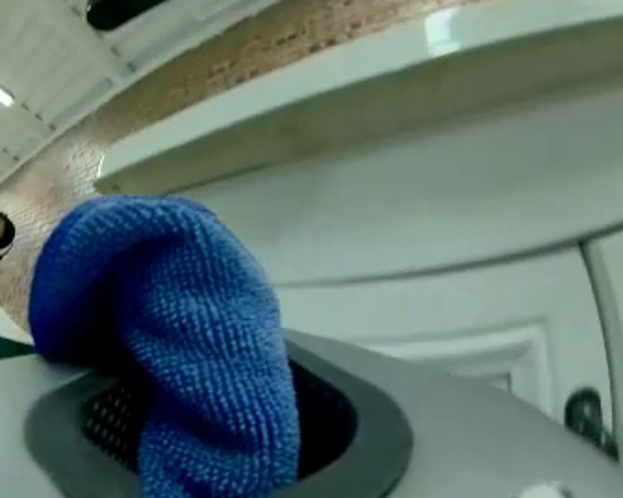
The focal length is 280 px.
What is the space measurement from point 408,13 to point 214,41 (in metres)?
1.217

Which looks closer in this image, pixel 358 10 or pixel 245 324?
pixel 245 324

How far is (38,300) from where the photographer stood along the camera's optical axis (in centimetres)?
5.1

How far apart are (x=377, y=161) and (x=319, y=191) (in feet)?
0.135

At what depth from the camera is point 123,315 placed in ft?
0.201

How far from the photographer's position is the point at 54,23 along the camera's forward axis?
1.176 meters

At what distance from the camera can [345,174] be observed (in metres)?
0.180

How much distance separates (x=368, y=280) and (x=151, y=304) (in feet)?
0.382

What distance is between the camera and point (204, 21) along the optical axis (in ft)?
4.988

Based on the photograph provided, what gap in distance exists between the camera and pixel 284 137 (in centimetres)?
17.9

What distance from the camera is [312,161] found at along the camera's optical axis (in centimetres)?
19.2

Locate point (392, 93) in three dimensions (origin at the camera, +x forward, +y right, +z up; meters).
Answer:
(0.152, 0.052, 0.088)

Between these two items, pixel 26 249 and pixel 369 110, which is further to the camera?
pixel 26 249

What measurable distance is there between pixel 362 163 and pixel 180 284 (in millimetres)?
149

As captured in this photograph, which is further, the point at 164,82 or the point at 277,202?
the point at 164,82

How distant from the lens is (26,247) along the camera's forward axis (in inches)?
50.74

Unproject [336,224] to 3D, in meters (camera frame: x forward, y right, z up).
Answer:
(0.171, 0.015, 0.014)

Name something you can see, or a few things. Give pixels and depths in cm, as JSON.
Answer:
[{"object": "blue cloth", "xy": [186, 389], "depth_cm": 5.7}]
